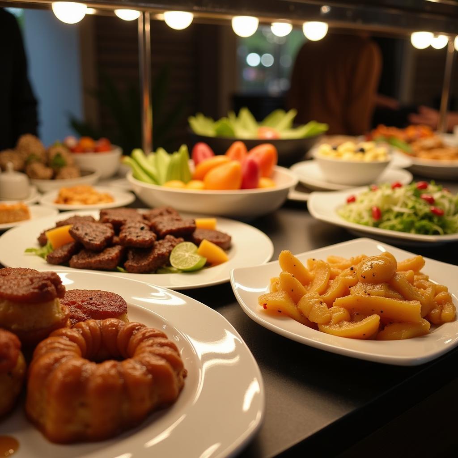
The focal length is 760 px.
Could you estimate how far the round white plate near (320, 182) is from the camera? (in metres) Answer in a sentence.
Answer: The depth of the round white plate near (320, 182) is 1.317 meters.
What's the z-distance of the white serving bowl near (218, 198) from the camera? (in metres) Answer in a sentence.
Answer: The distance from the camera to the white serving bowl near (218, 198) comes out to 1.078 meters.
How far does the camera sit from the yellow pasta dish near (360, 296)? (in metres) Answer in a sentence.
Answer: Looking through the camera, the yellow pasta dish near (360, 296) is about 0.748 meters away.
